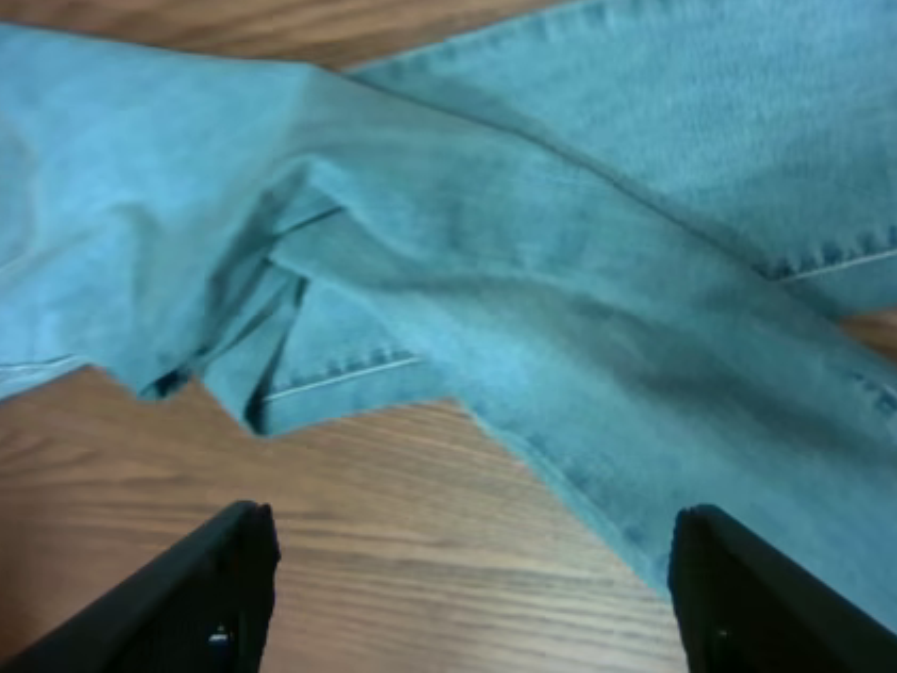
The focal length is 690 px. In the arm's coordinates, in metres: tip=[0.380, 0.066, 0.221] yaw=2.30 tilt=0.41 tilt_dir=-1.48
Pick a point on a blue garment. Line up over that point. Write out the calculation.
Blue garment: at (555, 222)
Where the gripper would land: (647, 276)
Error right in the image: about -0.042 m
Error up in the image: about 0.022 m
Image right, in the arm's axes = (cos(yaw), sin(yaw)) = (cos(2.30), sin(2.30)) = (-0.666, 0.746)
Image up, in the arm's axes = (-sin(yaw), cos(yaw)) = (-0.746, -0.666)
Move = error right * image right + error up * image up = -0.042 * (-0.666, 0.746) + 0.022 * (-0.746, -0.666) = (0.012, -0.046) m
New position = tip + move = (0.380, 0.066) + (0.012, -0.046) = (0.392, 0.020) m
Distance to move = sqrt(0.012^2 + (-0.046)^2) = 0.048 m
Lined up before moving (within 0.02 m)? 0.048 >= 0.02, so no
